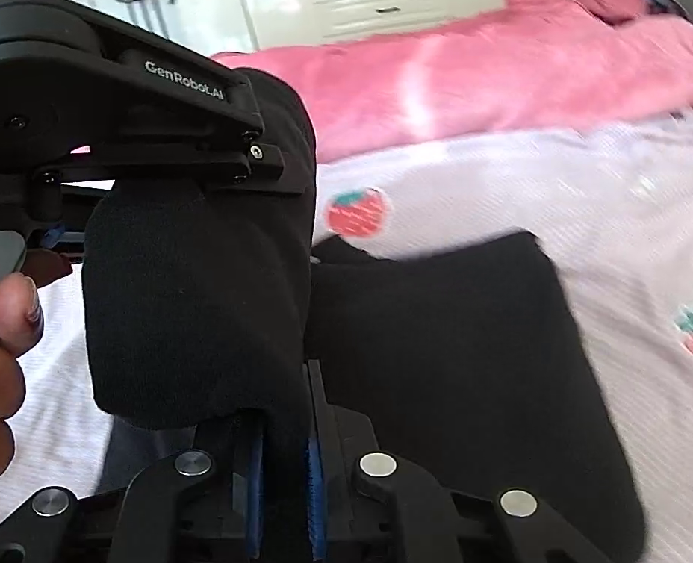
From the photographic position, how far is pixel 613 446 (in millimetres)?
163

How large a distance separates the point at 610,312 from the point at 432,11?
2.618 meters

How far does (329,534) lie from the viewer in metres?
0.063

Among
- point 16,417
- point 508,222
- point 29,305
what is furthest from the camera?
point 508,222

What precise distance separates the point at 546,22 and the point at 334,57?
44.6 centimetres

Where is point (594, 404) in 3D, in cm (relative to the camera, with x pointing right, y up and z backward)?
(11.9, -5.8, -18.9)

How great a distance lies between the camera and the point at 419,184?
0.433 meters

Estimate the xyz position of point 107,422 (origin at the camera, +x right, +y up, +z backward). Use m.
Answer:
(-0.150, -0.094, -0.256)

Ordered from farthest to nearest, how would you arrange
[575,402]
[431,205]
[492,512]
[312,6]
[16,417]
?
[312,6]
[431,205]
[16,417]
[575,402]
[492,512]

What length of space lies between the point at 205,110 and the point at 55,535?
90 mm

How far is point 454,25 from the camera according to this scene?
116.6cm

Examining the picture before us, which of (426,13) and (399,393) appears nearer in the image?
(399,393)

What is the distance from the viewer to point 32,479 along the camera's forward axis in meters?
0.212

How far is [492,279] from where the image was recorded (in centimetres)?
27.2

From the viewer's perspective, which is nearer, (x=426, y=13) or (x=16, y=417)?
(x=16, y=417)

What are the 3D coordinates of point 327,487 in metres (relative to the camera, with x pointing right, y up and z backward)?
(-0.002, -0.036, -0.073)

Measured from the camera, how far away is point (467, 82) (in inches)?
18.11

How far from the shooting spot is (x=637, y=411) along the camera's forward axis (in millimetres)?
191

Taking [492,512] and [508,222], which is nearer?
[492,512]

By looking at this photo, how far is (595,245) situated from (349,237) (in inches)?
7.98

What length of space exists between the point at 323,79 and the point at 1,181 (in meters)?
0.495

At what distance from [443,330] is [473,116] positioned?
320 mm

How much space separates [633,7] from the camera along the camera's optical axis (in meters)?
0.843
